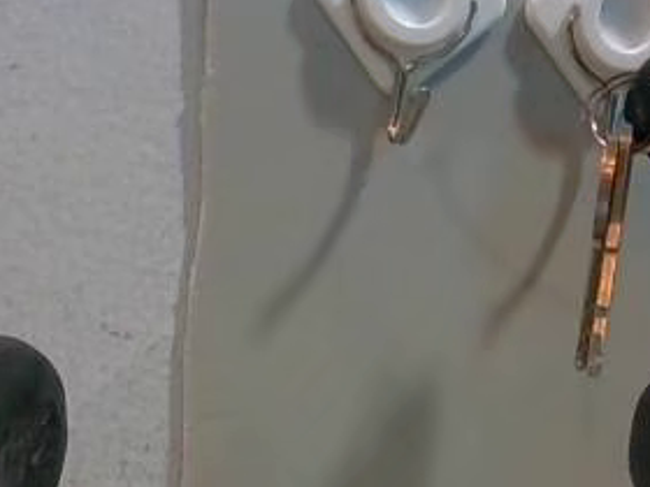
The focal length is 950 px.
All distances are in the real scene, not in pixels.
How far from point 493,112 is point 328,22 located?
0.170 ft

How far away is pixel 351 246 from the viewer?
263 millimetres

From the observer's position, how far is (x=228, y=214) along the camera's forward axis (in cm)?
25.5

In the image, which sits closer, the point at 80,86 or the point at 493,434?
the point at 80,86

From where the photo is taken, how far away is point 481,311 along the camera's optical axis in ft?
0.899

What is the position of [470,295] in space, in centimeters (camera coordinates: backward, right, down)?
(-27.2, 4.1, 1.5)

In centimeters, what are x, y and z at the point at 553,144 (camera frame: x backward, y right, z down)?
(-27.0, 6.4, -2.7)

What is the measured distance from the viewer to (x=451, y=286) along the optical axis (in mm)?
271

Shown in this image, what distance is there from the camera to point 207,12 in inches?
9.73

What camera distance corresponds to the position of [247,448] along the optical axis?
26.5 centimetres

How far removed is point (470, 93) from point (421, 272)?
0.050 m

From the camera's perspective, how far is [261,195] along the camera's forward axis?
25.6 cm

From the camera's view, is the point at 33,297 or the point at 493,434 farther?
the point at 493,434

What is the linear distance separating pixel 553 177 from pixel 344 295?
0.068 m

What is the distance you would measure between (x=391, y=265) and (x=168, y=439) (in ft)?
0.258

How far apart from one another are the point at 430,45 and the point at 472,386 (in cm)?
9.8

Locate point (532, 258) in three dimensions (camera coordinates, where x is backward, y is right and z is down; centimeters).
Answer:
(-27.5, 5.9, 0.5)

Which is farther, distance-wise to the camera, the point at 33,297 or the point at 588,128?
the point at 588,128

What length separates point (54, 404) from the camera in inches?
3.75

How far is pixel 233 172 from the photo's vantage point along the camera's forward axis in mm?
254

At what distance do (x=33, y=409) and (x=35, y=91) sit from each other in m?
0.169
